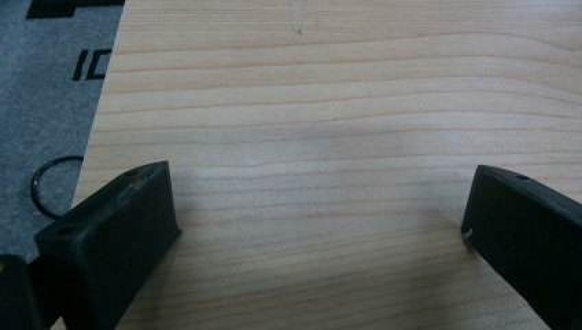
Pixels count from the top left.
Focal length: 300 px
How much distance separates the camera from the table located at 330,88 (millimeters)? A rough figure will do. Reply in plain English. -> Measured from the camera, the table located at 330,88 is 121 millimetres away.
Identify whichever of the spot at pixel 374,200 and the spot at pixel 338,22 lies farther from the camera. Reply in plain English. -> Depth comparison of the spot at pixel 374,200 and the spot at pixel 338,22: the farther is the spot at pixel 338,22.
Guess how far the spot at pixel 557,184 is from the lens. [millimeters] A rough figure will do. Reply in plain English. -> Measured from the camera, the spot at pixel 557,184 is 105 millimetres away.
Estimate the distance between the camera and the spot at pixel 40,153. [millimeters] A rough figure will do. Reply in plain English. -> The picture puts the spot at pixel 40,153 at a depth of 716 millimetres.
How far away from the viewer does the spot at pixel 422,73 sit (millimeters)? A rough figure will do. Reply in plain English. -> The spot at pixel 422,73 is at a depth of 125 millimetres.
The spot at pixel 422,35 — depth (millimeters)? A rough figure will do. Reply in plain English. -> The estimated depth of the spot at pixel 422,35 from the camera is 134 millimetres.
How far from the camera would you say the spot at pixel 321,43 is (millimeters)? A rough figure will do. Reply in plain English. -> Looking through the camera, the spot at pixel 321,43 is about 131 millimetres away.
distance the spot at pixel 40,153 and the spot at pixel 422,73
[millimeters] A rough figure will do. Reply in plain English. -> The straight-line distance between the spot at pixel 40,153 and the spot at pixel 422,73 is 888 millimetres.
